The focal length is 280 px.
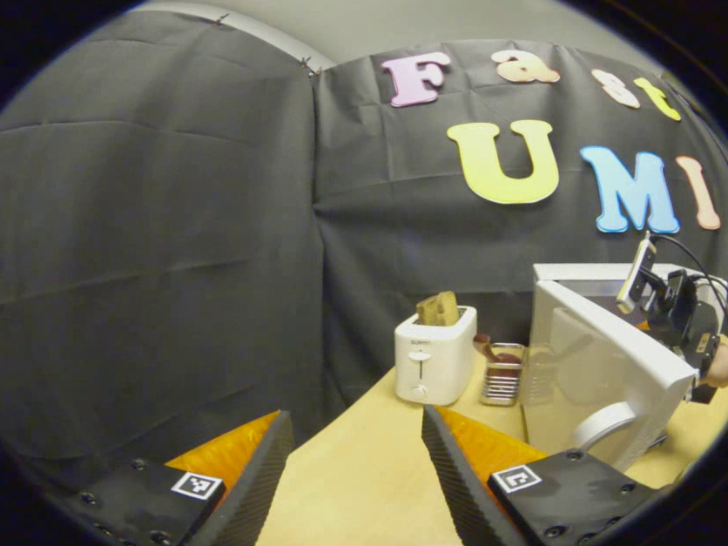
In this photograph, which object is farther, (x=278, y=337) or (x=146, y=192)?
(x=278, y=337)

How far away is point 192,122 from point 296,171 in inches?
16.29

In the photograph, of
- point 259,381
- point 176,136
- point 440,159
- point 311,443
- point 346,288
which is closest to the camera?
point 311,443

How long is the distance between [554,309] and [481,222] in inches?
20.16

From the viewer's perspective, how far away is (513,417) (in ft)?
1.31

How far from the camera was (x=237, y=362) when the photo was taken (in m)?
0.64

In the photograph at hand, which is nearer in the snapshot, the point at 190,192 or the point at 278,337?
the point at 190,192

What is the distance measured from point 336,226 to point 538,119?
85.0 centimetres

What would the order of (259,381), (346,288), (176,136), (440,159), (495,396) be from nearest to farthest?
(495,396), (176,136), (259,381), (440,159), (346,288)

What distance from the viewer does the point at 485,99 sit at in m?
0.75

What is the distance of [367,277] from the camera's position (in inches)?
36.56

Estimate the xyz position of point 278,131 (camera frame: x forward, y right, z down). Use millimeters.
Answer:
(821, -289, -562)

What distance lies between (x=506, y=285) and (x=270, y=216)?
742 millimetres

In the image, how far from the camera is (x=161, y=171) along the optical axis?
1.637 feet

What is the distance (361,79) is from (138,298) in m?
1.24

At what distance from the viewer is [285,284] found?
812 millimetres

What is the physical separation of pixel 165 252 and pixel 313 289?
50.0 cm

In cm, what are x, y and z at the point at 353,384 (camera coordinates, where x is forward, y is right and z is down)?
(99.1, -3.5, 48.6)

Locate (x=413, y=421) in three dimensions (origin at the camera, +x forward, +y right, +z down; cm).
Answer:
(44.0, 9.4, 30.7)

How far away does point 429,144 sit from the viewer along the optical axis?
2.720ft

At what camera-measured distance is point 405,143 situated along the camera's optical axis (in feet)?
2.84

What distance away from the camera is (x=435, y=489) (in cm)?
25.2
